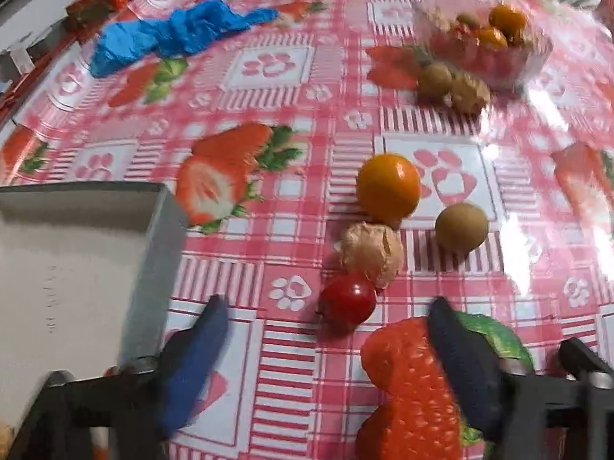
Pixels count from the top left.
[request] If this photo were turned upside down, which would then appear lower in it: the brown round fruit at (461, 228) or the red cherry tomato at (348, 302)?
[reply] The brown round fruit.
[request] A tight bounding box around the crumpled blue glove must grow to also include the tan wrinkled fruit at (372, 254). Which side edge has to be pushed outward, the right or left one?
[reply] Right.
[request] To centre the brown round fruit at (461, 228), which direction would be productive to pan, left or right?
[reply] Right.
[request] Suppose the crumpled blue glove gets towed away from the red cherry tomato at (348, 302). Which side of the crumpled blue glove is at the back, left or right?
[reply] Right.
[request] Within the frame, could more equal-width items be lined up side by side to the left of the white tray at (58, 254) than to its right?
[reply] No.
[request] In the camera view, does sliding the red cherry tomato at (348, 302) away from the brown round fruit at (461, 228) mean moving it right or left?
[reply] Left.
